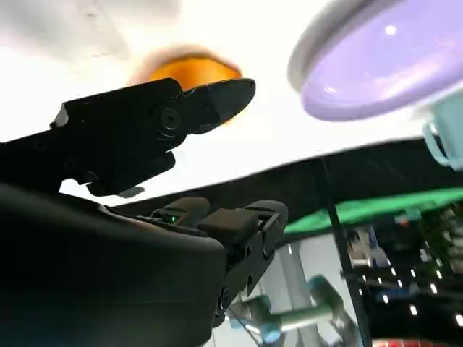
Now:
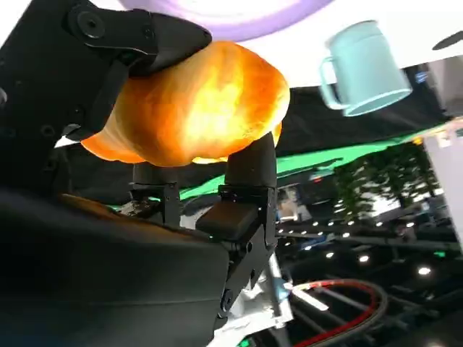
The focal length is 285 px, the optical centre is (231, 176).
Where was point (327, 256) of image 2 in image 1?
[410, 311]
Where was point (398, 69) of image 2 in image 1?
out of view
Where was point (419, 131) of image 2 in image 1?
out of view
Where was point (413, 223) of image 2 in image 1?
out of view
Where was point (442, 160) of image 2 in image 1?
out of view
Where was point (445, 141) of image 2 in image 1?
out of view
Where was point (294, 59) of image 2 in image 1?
[398, 118]
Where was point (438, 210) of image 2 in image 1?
out of view
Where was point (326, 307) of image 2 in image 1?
out of view
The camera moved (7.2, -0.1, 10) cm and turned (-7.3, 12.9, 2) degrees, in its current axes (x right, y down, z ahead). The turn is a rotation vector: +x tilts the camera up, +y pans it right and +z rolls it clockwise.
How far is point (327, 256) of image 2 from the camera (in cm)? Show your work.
Match in image 1: (410, 311)
Lens distortion: small
With the camera's turn undone = (410, 311) rotated by (7.3, -12.9, -2) degrees = (328, 253)
Shift in y = 253 - 256 = -3 px, too small to triangulate
Estimated depth ≈ 432.2 cm
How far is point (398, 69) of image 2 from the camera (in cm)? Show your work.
Match in image 1: out of view, so can't triangulate
Estimated depth ≈ 33.5 cm
